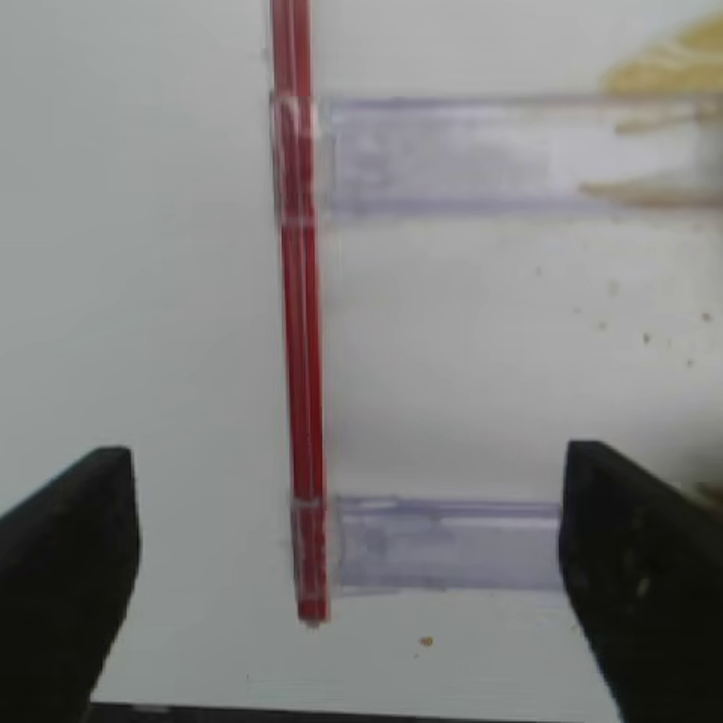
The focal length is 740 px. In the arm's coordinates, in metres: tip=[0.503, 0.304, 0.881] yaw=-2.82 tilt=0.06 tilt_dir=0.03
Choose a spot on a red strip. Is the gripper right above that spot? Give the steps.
Red strip: at (297, 330)
Spot straight below the gripper: (366, 287)
Error right in the image ≈ -0.022 m
Error up in the image ≈ -0.014 m
Image right, in the arm's axes = (cos(yaw), sin(yaw)) = (cos(-2.82), sin(-2.82)) = (-0.949, -0.316)
Image up, in the arm's axes = (-sin(yaw), cos(yaw)) = (0.316, -0.949)
Move = error right · image right + error up · image up = -0.022 · (-0.949, -0.316) + (-0.014) · (0.316, -0.949) = (0.016, 0.020) m
Goal = tip + move = (0.503, 0.304) + (0.016, 0.020) = (0.519, 0.324) m
Distance to move = √(0.016² + 0.020²) = 0.026 m
Lined up (within 0.02 m)? 0.026 ≥ 0.02, so no
